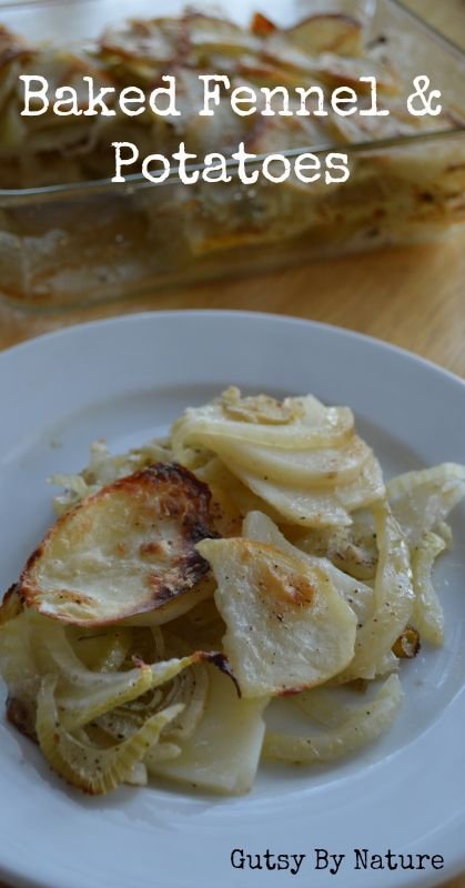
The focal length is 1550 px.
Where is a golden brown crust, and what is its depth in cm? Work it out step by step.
Location: (150, 550)
Edges: (26, 603), (210, 494)
Size in the image = sqrt((210 - 26)^2 + (603 - 494)^2) = 214 px
Real size ≈ 7.0 cm
Distance = focal length * real size / size in the image = 1550 * 7.0 / 214 = 50.7 cm
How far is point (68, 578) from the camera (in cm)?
49.4
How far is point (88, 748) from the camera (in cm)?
46.0
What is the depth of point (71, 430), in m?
0.606
